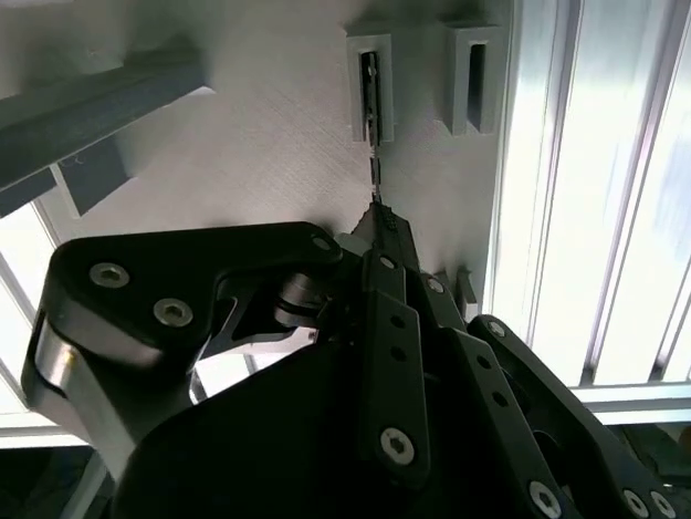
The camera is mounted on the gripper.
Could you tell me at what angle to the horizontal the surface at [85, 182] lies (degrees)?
about 88°
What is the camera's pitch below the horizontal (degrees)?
about 59°
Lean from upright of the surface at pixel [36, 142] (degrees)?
about 2°
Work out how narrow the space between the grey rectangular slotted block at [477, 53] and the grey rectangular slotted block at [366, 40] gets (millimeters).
about 19 mm
